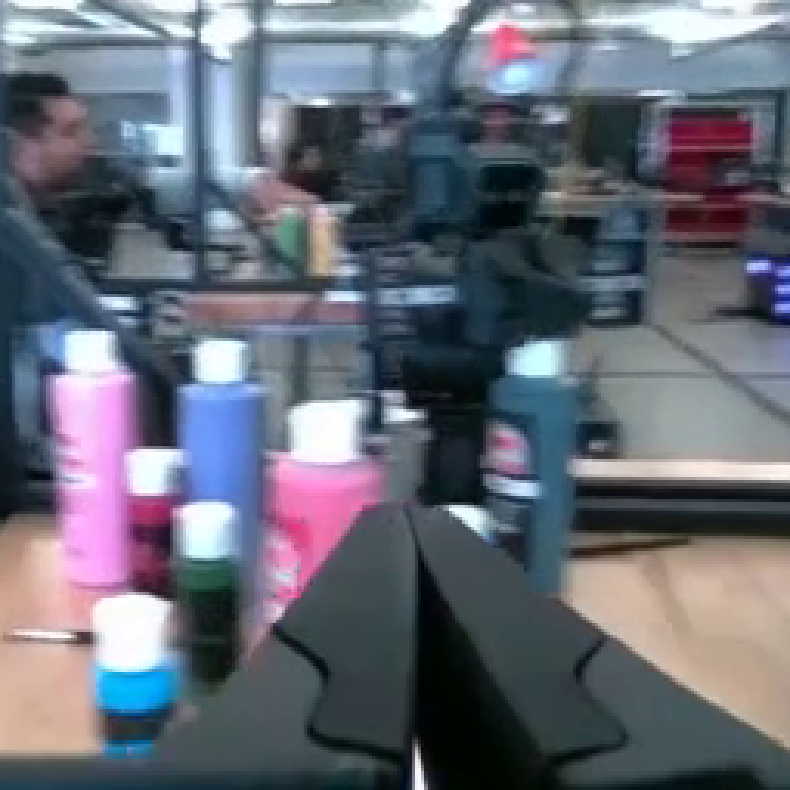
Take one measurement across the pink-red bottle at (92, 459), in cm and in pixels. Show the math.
True size ≈ 16.5 cm
Edge pixels: (92, 333), (92, 587)
Size in pixels = 587 − 333 = 254 px
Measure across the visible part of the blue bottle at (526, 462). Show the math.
True size ≈ 5.3 cm
Edge pixels: (484, 460), (571, 466)
Size in pixels = √((571 − 484)² + (466 − 460)²) = 87 px
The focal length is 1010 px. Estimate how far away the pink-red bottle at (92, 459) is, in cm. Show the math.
Distance = focal length × true size ÷ size in pixels = 1010 × 16.5 ÷ 254 = 65.6 cm
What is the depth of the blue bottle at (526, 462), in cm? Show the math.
Distance = focal length × true size ÷ size in pixels = 1010 × 5.3 ÷ 87 = 61.5 cm
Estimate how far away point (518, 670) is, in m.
0.070
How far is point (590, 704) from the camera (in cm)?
6.5
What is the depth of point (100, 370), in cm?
64.0
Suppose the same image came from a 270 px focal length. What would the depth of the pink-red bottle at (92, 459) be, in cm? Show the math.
Distance = focal length × true size ÷ size in pixels = 270 × 16.5 ÷ 254 = 17.5 cm
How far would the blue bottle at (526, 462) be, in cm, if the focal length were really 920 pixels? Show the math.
Distance = focal length × true size ÷ size in pixels = 920 × 5.3 ÷ 87 = 56.0 cm
